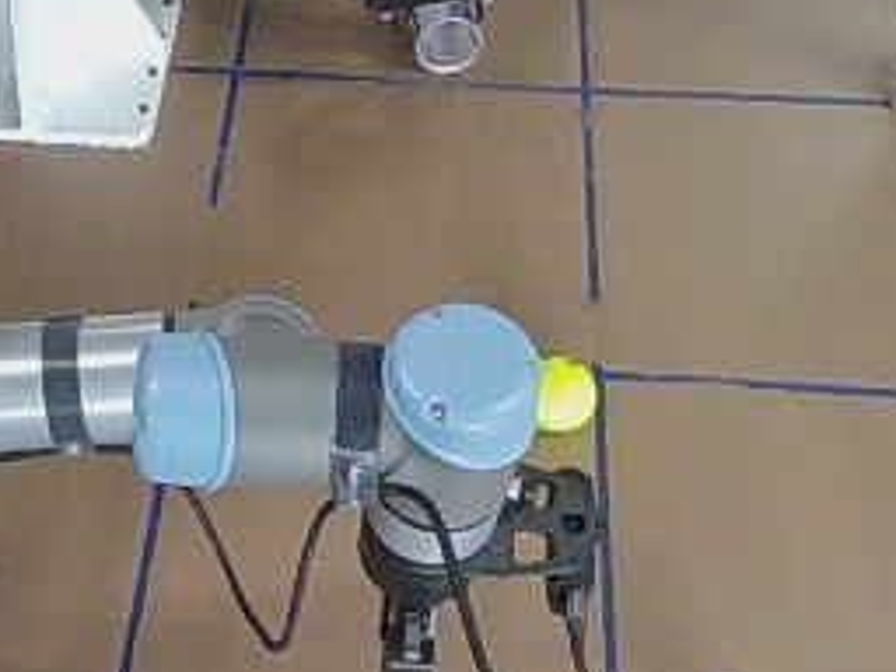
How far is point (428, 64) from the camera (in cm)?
147.7
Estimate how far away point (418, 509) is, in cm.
65.9
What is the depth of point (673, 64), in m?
1.487
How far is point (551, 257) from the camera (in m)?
1.316
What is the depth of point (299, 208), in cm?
135.5
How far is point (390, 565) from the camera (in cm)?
73.0
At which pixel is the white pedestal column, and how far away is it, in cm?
(36, 40), 136.8 cm
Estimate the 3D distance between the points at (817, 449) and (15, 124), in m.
0.896
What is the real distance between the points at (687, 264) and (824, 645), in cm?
42.0
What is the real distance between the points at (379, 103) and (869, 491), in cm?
66.5
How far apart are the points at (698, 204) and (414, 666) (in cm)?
78.0
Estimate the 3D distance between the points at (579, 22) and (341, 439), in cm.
106.7
